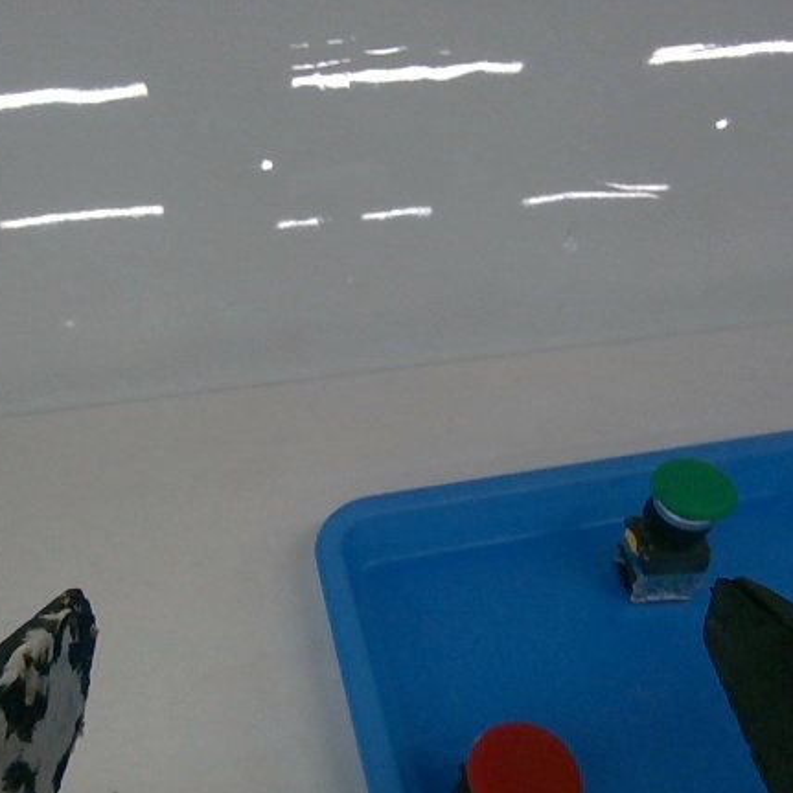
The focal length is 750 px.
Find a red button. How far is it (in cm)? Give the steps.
Pixel: (523, 775)
Endpoints: (468, 781), (580, 781)
Apparent span = 580 - 468 = 112 px
True span ≈ 3.8 cm
Distance from the camera = focal length × true span / apparent span = 750 × 3.8 / 112 = 25.4 cm
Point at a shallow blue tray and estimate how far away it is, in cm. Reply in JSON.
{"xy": [479, 606], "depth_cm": 38.8}
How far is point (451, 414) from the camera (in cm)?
50.9
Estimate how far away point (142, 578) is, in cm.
40.7
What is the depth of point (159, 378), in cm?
53.3
